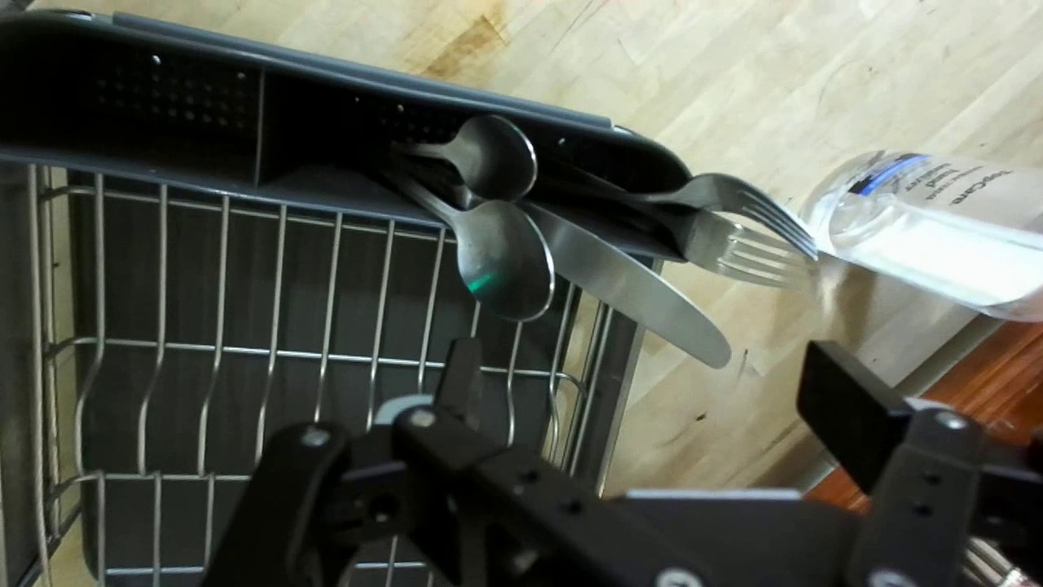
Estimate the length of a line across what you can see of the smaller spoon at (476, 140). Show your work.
Real size: about 2.7 cm
Edges: (459, 173), (491, 115)
Size in the image = sqrt((491 - 459)^2 + (173 - 115)^2) = 66 px
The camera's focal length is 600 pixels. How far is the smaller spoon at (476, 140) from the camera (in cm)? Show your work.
Depth = focal length * real size / size in the image = 600 * 2.7 / 66 = 24.5 cm
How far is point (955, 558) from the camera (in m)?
0.073
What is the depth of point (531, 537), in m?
0.081
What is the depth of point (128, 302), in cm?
34.0
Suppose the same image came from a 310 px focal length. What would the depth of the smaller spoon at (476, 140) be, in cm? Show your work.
Depth = focal length * real size / size in the image = 310 * 2.7 / 66 = 12.7 cm
